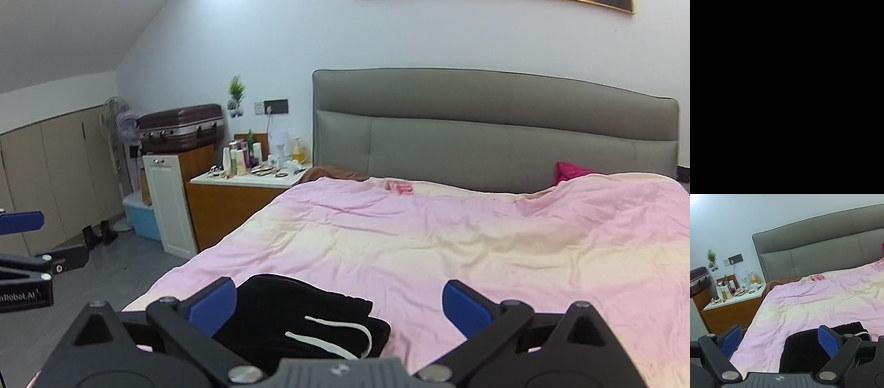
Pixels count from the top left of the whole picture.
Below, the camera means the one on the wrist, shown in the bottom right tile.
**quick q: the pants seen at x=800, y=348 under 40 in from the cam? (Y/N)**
Y.

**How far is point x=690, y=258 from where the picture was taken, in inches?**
72.8

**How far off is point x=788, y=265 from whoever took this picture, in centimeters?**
148.7

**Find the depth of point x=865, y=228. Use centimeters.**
130.0

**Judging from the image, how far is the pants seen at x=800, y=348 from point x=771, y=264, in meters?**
1.133

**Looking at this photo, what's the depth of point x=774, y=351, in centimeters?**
60.5

